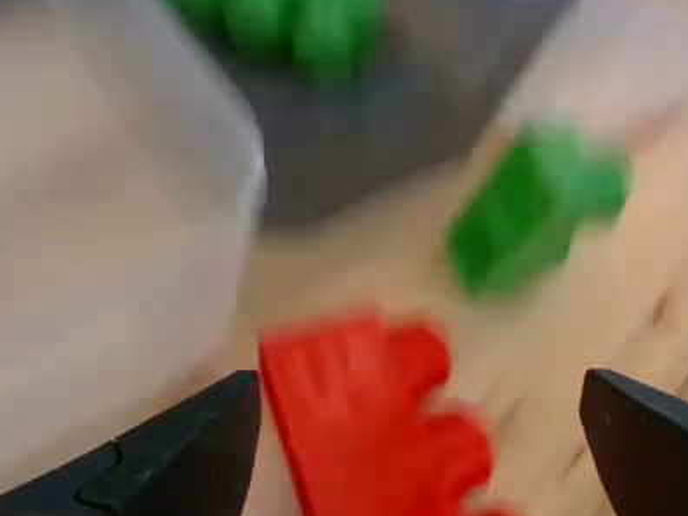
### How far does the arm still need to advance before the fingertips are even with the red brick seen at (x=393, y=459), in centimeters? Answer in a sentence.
In the gripper's forward direction, the gap from the tips to the red brick seen at (x=393, y=459) measures 3.4 centimeters.

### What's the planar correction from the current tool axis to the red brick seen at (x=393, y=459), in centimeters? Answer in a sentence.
The in-plane displacement from the gripper axis to the red brick seen at (x=393, y=459) amounts to 0.6 centimeters to the left and 3.9 centimeters down.

